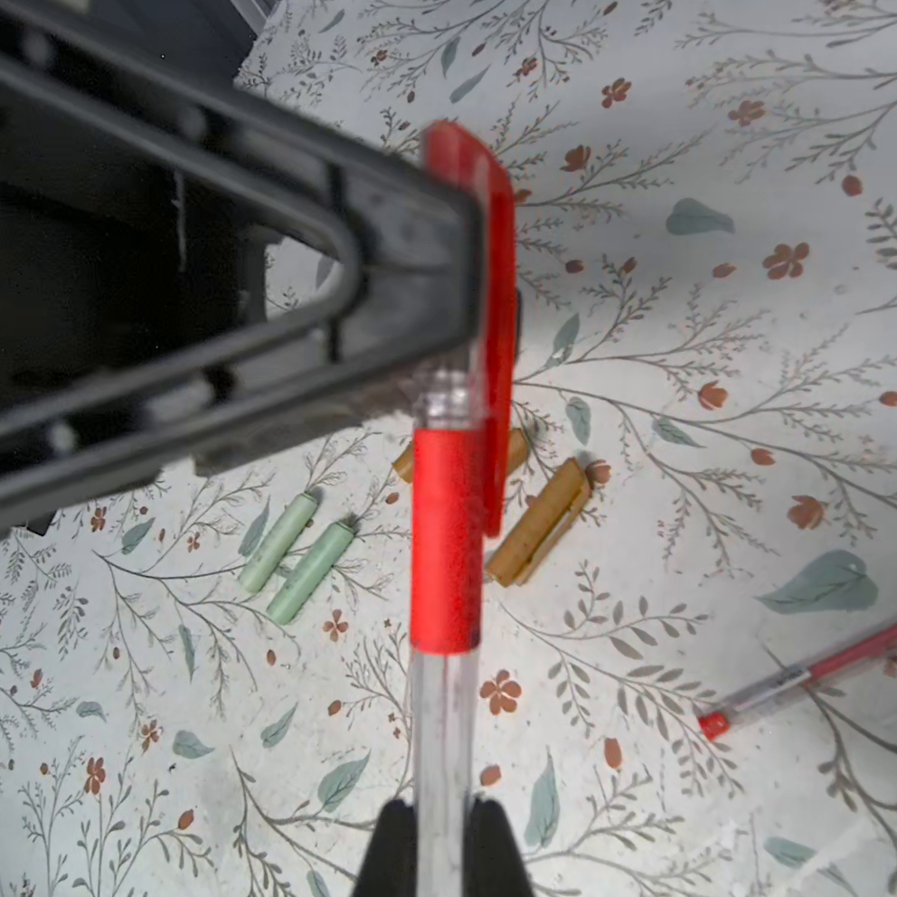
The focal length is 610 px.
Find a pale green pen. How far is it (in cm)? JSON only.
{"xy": [299, 512], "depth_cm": 32.0}
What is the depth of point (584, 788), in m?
0.218
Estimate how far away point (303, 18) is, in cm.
52.9
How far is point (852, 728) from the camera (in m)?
0.186
